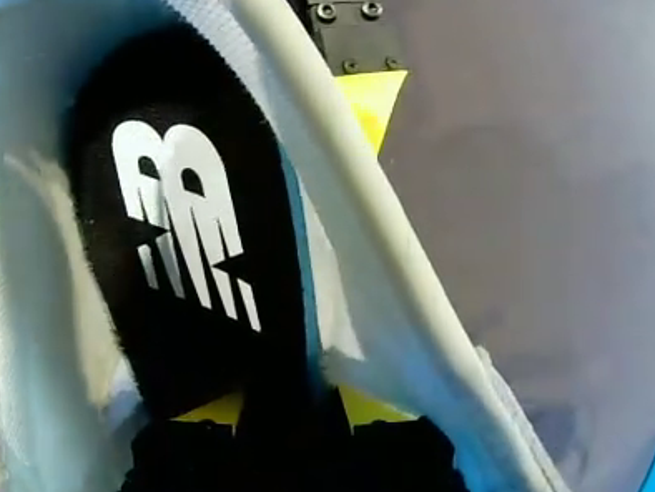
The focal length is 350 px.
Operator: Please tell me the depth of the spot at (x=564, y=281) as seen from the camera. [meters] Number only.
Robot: 0.139
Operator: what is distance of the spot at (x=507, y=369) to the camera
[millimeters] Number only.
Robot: 141
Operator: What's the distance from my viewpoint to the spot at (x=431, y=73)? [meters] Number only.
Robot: 0.121
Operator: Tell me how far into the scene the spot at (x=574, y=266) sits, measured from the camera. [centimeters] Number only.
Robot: 13.9
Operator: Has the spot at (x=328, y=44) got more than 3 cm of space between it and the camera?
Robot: yes
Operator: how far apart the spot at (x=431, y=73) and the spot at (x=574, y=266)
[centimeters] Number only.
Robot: 11.1
